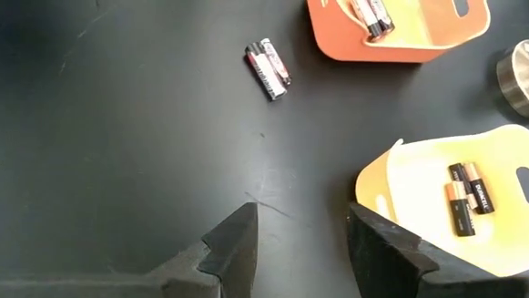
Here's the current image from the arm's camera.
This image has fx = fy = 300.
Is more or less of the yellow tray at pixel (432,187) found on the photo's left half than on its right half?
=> Less
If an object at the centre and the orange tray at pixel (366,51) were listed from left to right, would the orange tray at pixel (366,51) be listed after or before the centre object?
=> After
